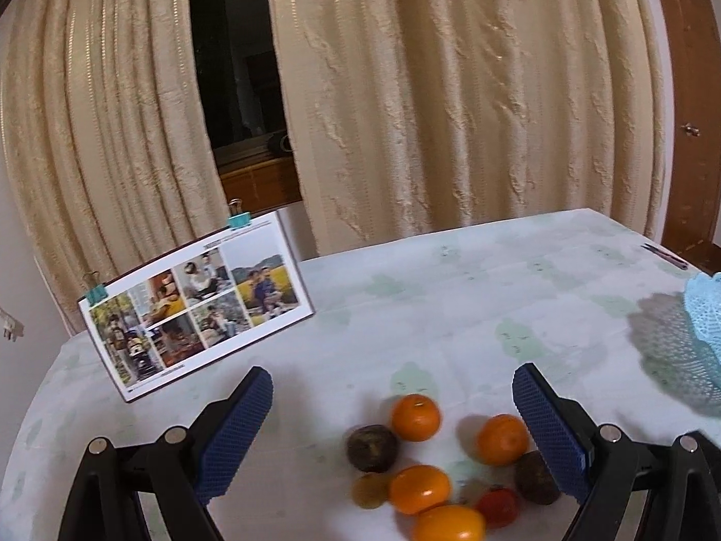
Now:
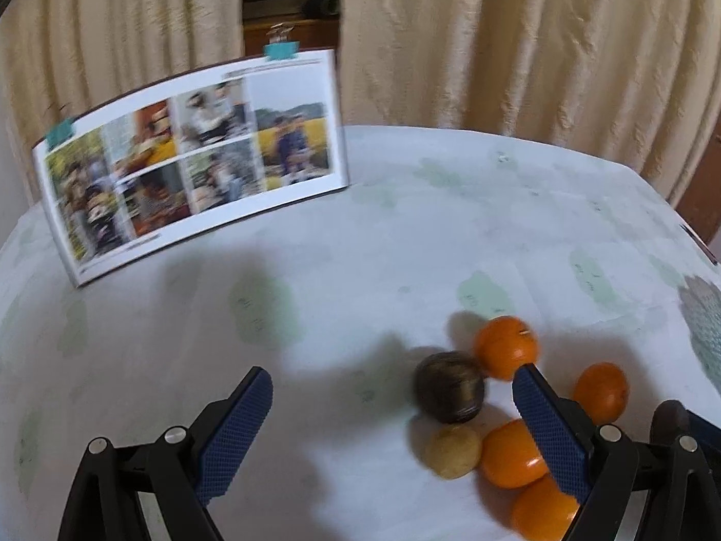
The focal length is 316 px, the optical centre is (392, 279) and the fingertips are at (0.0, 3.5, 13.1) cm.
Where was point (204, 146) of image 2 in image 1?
[203, 300]
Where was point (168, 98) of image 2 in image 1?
[170, 268]
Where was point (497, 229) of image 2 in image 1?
[428, 322]
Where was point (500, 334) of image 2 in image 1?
[401, 408]
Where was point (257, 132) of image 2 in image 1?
[237, 286]
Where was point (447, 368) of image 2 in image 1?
[362, 436]
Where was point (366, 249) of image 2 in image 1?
[324, 361]
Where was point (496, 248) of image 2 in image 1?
[425, 339]
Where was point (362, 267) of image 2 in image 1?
[321, 374]
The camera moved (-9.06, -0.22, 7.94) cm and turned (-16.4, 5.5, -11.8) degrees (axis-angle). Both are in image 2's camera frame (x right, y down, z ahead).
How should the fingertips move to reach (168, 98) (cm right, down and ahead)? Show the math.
Same point in image 1: (170, 268)
Lens distortion: too large to triangulate
Depth by eye ≈ 17.5 cm
Right of the camera ≈ -18.1 cm
Down from the camera ≈ -14.7 cm
From the fingertips = (right, down, depth) − fingertips = (-18.1, -14.7, 17.5) − (0.0, 3.5, 13.1) = (-18.1, -18.2, 4.4) cm
Would closing now pinch that exact spot? no
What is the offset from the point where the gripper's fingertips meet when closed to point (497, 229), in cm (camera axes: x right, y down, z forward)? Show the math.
Same point in image 1: (428, 322)
Lens distortion: small
With the camera's turn undone = (428, 322) rotated by (16.4, -5.5, 11.8) degrees = (397, 235)
Parallax in x = 397 − 497 = -100 px
Pixels from centre = 397 − 392 = 5 px
Depth = (focal length × move right − pixels from centre × move ahead) ÷ parallax = (316 × (-9.06) − 5 × 7.94) ÷ (-100) = (-2862.96 − 39.7) ÷ (-100) = -2902.66 ÷ (-100) = 29.0 cm
Right of the camera ≈ 10.1 cm
Down from the camera ≈ -4.9 cm
From the fingertips = (right, down, depth) − fingertips = (10.1, -4.9, 29.0) − (0.0, 3.5, 13.1) = (10.1, -8.4, 15.9) cm
Would closing now pinch that exact spot? no
